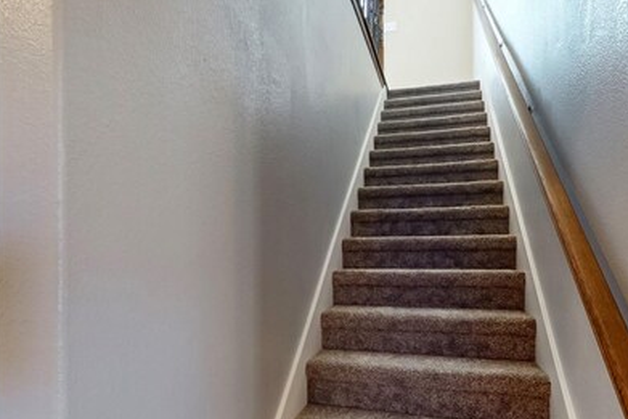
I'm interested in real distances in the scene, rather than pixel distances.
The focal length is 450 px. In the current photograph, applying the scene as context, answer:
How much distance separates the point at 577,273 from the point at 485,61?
3100 mm

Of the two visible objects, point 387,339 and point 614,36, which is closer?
point 614,36

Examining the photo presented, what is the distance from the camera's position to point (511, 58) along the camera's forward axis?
2.46m

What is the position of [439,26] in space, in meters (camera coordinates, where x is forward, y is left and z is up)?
(6.04, -1.57, 2.28)

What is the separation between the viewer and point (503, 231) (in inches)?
97.9

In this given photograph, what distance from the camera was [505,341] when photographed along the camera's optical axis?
1.82m

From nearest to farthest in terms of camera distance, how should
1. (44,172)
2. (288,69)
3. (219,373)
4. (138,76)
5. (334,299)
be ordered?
(44,172), (138,76), (219,373), (288,69), (334,299)

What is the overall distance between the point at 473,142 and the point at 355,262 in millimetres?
1456

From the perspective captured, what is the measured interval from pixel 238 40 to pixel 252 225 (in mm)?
529

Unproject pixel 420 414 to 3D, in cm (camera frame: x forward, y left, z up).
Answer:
(165, -40, -78)

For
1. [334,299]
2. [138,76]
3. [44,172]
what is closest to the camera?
[44,172]

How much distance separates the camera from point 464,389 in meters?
1.63

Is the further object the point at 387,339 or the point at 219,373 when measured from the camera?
the point at 387,339

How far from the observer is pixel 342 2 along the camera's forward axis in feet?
9.55

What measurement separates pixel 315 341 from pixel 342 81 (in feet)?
5.22

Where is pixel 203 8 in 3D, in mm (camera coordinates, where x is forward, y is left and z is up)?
(1134, 268, 476)

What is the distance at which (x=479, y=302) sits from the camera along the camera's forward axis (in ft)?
6.80

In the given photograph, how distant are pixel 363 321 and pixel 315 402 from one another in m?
0.41

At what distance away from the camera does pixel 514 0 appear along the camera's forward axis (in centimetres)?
257

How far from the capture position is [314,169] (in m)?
2.07

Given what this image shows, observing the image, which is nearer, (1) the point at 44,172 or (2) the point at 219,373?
(1) the point at 44,172

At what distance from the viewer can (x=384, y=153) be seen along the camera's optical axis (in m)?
3.38

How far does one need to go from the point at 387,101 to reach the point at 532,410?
3252mm
